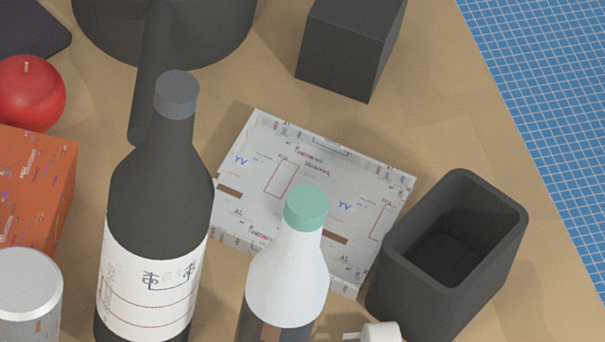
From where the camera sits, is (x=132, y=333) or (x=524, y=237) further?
(x=524, y=237)

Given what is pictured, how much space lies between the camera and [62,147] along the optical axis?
1.64 m

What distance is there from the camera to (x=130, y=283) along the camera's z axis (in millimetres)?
1517

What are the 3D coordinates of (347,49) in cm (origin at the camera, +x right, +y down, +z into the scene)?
(3.9, -10.4, 176.1)

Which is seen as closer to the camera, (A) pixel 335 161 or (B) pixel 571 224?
(A) pixel 335 161

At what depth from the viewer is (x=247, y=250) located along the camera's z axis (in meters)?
1.69

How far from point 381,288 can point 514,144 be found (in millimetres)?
237

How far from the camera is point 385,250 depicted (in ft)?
5.27

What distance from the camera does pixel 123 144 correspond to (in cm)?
174.0

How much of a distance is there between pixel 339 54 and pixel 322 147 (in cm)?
8.2

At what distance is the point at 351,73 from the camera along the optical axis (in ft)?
5.85

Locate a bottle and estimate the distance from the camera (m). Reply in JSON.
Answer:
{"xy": [288, 275], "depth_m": 1.476}

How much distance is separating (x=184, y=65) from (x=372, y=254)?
250 millimetres

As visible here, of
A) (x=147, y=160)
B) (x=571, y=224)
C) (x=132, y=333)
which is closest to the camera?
(x=147, y=160)

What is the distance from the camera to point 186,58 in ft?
5.85

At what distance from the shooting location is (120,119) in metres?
1.76

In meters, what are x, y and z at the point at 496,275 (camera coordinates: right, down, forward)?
(0.156, 0.084, 1.658)

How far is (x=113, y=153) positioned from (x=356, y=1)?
24.6 cm
